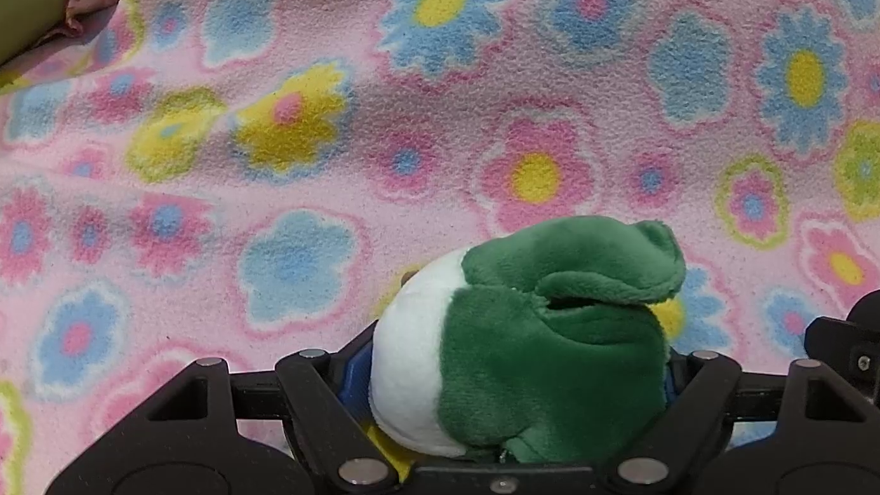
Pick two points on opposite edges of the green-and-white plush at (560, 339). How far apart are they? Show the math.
Actual size ≈ 6.5 cm
Edge pixels: (379, 323), (669, 350)
Size in pixels = √((669 − 379)² + (350 − 323)²) = 291 px
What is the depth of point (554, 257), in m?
0.106
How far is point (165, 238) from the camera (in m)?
0.159
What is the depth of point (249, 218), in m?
0.176
